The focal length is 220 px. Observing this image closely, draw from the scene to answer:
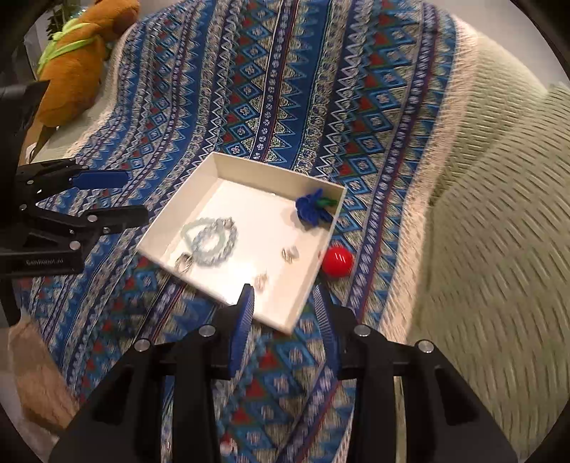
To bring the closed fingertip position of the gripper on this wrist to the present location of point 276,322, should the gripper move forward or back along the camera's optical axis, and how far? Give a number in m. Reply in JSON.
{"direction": "forward", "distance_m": 0.097}

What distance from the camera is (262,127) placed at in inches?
13.01

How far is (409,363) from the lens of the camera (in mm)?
62

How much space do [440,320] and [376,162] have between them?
0.789 feet

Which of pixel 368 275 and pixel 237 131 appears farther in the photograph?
pixel 237 131

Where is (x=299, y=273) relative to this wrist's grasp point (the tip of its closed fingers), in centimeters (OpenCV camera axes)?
(1.7, 0.7, 12.5)

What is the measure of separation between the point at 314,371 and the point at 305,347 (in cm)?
2.9

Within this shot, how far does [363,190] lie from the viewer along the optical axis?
1.040 feet

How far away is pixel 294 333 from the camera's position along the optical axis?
0.220 m

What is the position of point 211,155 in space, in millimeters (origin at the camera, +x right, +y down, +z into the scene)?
(-106, -119, 292)

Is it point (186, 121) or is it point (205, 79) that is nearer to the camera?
point (205, 79)

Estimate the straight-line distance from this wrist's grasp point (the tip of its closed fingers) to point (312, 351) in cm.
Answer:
12.0

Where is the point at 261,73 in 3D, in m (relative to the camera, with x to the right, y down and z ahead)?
(-0.034, -0.256, 0.272)

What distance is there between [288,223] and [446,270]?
0.677 ft

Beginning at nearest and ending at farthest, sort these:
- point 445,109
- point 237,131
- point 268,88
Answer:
1. point 445,109
2. point 268,88
3. point 237,131

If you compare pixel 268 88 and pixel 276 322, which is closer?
pixel 276 322

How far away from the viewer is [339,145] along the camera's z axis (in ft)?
1.007

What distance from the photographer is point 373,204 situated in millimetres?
303

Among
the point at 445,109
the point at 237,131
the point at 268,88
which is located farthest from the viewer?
the point at 237,131

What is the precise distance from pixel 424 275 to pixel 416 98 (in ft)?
0.801

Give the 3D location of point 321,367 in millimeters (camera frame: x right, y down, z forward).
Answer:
(40, 138, 199)

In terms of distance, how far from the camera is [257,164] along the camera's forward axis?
281mm

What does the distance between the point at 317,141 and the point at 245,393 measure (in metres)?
0.353

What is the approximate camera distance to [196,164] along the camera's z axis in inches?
13.83

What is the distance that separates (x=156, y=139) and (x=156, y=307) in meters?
0.346

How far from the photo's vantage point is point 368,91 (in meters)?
0.239

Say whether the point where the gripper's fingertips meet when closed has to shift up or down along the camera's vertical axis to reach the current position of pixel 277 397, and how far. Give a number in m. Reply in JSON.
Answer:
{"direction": "down", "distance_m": 0.130}
